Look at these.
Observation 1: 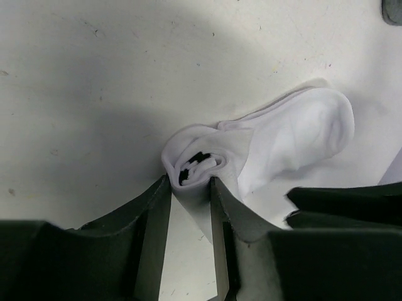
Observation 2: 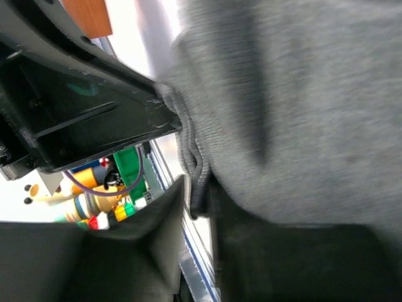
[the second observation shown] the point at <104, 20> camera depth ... 13.3 inches
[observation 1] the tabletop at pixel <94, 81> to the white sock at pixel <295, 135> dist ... 6.8 inches
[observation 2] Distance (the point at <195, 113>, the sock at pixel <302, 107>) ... 2.3 inches
